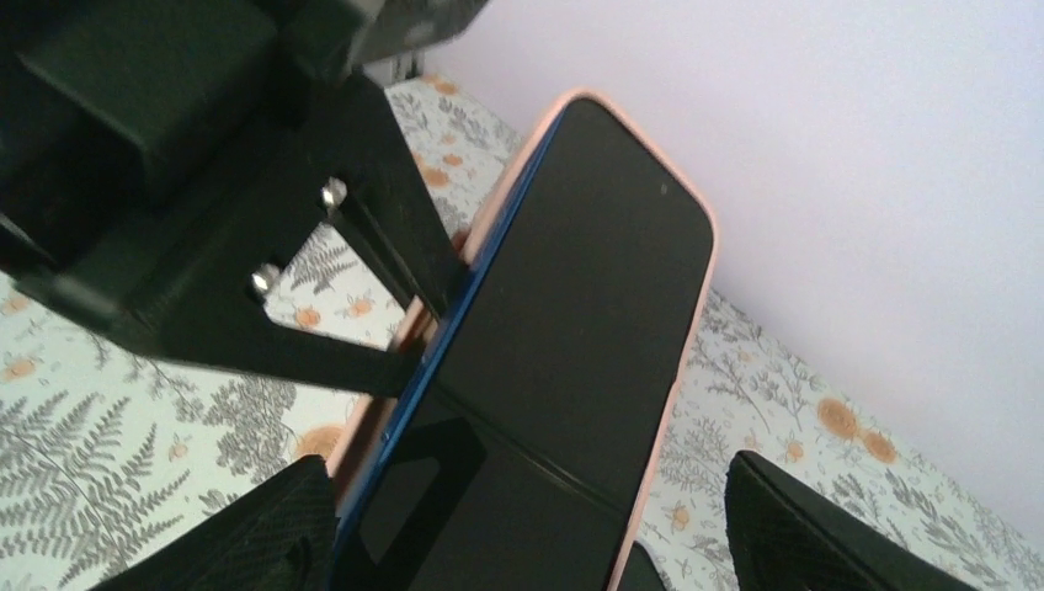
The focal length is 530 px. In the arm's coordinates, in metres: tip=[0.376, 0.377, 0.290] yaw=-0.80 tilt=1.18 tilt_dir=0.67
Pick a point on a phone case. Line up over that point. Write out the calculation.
Phone case: pixel (350, 458)
Going straight down, the gripper lands at: (506, 535)
Error right in the image ~ -0.035 m
Error up in the image ~ 0.009 m
Image right, in the arm's axes = (cos(yaw), sin(yaw)) = (cos(-0.80), sin(-0.80)) = (0.697, -0.717)
Image up, in the arm's axes = (-sin(yaw), cos(yaw)) = (0.717, 0.697)
Move = error right * image right + error up * image up = -0.035 * (0.697, -0.717) + 0.009 * (0.717, 0.697) = (-0.018, 0.031) m
New position = tip + move = (0.376, 0.377) + (-0.018, 0.031) = (0.358, 0.408) m
Distance to move = sqrt((-0.018)**2 + 0.031**2) = 0.036 m
Lined up before the move (within 0.02 m)? 0.036 >= 0.02, so no
